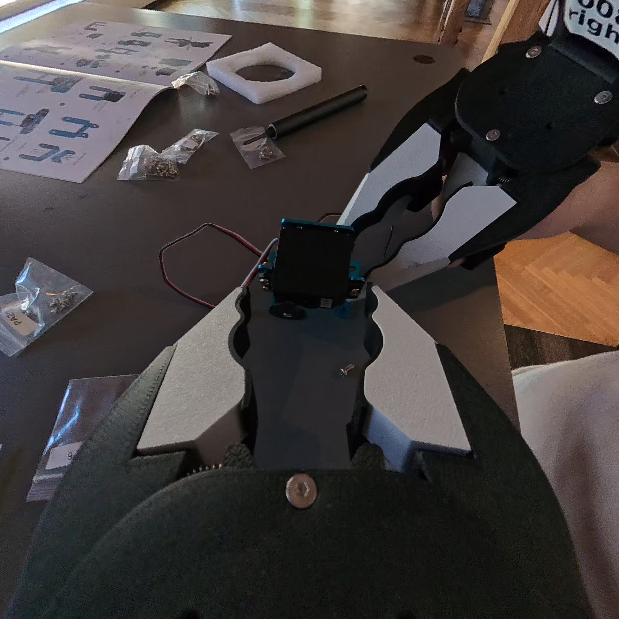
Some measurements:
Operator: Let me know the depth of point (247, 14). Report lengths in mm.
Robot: 3427
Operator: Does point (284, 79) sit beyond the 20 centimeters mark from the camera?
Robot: Yes.
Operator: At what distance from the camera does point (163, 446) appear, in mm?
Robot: 62
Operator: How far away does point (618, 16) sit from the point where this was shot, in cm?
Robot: 9.9
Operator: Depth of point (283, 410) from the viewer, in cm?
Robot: 15.7
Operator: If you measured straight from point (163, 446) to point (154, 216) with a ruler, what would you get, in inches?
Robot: 9.2
